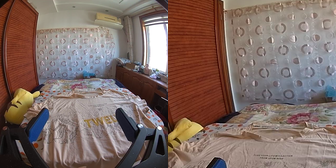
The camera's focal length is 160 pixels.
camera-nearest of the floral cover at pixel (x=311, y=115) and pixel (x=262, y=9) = the floral cover at pixel (x=311, y=115)
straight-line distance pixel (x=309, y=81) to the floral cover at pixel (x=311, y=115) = 97 cm
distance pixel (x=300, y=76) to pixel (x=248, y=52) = 83 cm
